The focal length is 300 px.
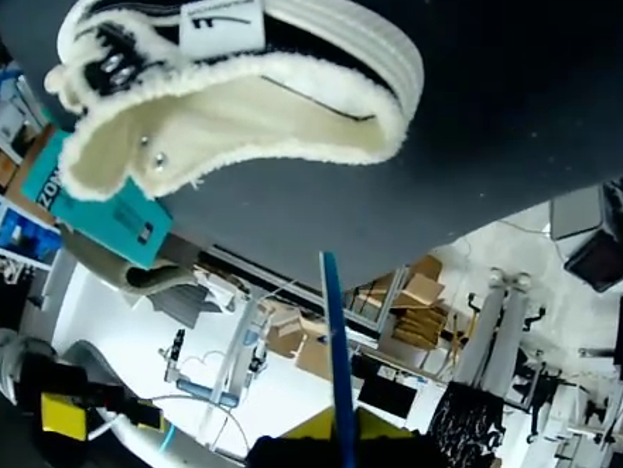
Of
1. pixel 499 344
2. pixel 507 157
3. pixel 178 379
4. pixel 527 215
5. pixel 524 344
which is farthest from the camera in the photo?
pixel 524 344

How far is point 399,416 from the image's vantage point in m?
2.57

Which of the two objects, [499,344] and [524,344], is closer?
[499,344]

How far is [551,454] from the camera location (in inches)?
89.70

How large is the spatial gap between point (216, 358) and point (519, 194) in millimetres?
3242

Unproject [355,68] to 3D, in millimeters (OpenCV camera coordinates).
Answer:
(15, -68, 107)

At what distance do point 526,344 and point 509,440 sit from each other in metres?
1.50

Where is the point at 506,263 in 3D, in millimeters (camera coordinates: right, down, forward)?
(1184, 131, 1527)

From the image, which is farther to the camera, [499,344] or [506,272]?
[506,272]

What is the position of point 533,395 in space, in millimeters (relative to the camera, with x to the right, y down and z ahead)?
(2512, 1698, 2273)

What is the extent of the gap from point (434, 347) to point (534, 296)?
4.339ft

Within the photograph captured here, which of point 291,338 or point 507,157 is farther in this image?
point 291,338

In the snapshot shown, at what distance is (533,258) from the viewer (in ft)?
4.36

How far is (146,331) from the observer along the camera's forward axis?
3078mm

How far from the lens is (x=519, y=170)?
15.1 centimetres

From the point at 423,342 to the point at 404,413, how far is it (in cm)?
79.5

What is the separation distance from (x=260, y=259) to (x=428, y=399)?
315.9cm

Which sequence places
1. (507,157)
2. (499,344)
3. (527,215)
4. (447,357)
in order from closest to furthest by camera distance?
(507,157), (527,215), (499,344), (447,357)

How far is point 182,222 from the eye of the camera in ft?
2.36

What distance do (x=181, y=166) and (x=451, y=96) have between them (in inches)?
6.06

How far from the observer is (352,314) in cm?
137.3

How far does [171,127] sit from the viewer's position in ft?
0.52

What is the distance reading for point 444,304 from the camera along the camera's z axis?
261.4 centimetres
